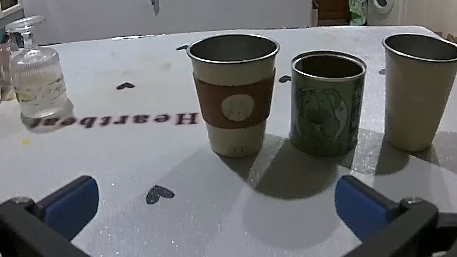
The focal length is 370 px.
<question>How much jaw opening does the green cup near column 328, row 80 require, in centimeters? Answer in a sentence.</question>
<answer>The green cup near column 328, row 80 has a width of 6.6 cm.</answer>
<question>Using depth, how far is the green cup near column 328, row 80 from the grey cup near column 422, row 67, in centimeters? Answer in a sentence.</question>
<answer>The distance of the green cup near column 328, row 80 from the grey cup near column 422, row 67 is about 8.5 cm.</answer>
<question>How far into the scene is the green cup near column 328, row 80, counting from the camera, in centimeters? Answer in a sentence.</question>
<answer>The green cup near column 328, row 80 is at a depth of 30.7 cm.</answer>
